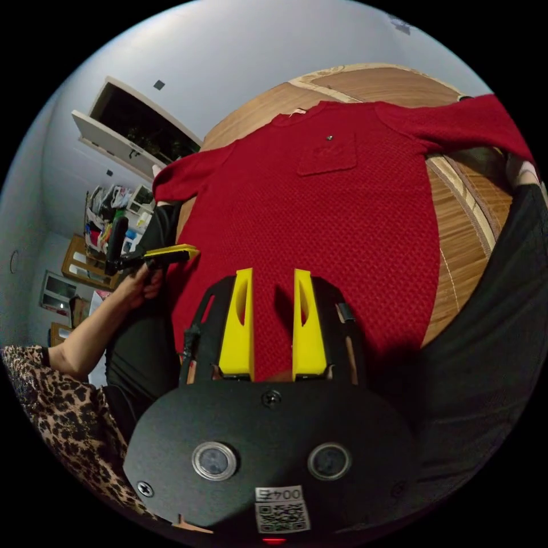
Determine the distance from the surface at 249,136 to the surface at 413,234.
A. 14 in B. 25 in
B.

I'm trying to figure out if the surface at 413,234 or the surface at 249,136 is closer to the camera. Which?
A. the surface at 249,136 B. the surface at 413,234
B.

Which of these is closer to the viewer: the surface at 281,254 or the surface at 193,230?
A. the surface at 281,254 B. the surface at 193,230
A.

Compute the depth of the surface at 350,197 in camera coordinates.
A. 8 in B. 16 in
A.

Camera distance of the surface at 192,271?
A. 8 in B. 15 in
B.

